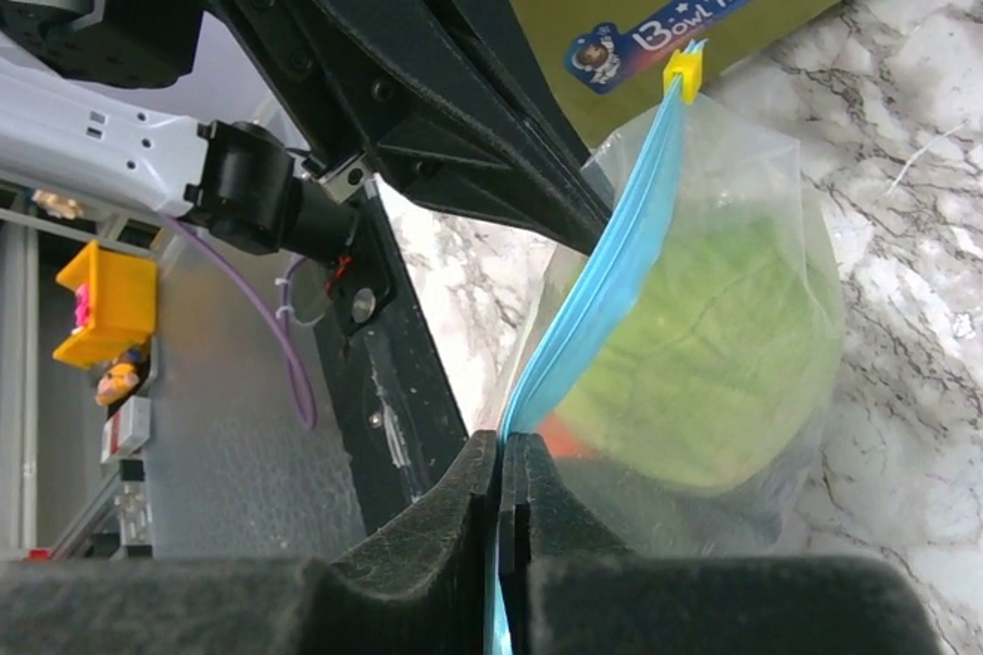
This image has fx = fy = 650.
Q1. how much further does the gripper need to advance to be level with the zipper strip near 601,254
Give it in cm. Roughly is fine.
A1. 3

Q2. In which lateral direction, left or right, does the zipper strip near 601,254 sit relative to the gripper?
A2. right

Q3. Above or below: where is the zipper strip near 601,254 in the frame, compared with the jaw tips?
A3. above

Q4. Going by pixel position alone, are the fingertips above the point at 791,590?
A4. yes

